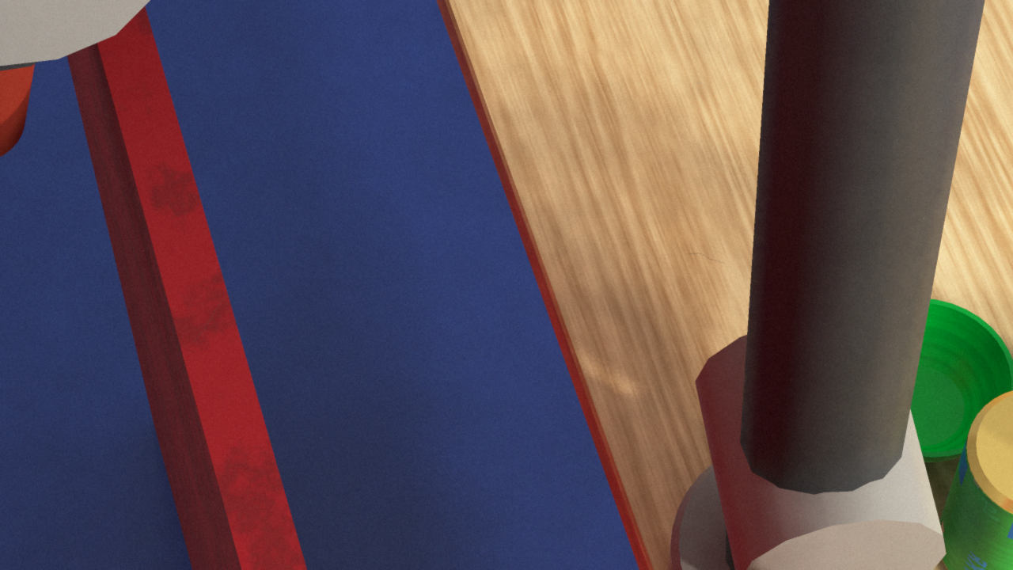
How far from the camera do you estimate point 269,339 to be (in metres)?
2.308

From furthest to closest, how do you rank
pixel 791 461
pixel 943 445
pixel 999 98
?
pixel 999 98 → pixel 943 445 → pixel 791 461

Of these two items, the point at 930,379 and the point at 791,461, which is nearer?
the point at 791,461

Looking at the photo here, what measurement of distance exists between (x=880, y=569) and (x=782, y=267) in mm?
249

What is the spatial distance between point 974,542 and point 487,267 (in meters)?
1.035

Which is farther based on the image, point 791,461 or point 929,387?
point 929,387

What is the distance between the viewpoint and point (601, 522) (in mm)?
2220

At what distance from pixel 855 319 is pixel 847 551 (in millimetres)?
194

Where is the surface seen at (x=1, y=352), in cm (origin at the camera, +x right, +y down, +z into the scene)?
(-43.3, 5.8, 230.0)

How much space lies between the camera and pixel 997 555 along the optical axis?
1.346 metres

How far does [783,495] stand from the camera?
123.9 cm

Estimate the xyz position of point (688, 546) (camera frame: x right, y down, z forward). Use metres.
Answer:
(0.094, 0.134, 1.373)

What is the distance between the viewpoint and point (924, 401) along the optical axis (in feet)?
4.762

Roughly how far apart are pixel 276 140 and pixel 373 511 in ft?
1.254

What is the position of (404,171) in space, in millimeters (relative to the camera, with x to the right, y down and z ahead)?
(-91, -102, 2396)

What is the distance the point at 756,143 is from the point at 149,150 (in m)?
0.663

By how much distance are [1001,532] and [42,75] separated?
134.4 centimetres

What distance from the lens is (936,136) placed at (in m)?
0.988

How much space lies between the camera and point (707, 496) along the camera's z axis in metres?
1.388

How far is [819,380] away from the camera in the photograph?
3.737ft

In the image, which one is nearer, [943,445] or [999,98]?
[943,445]

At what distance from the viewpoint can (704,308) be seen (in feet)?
4.874

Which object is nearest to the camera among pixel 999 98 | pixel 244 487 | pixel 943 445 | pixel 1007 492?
pixel 244 487
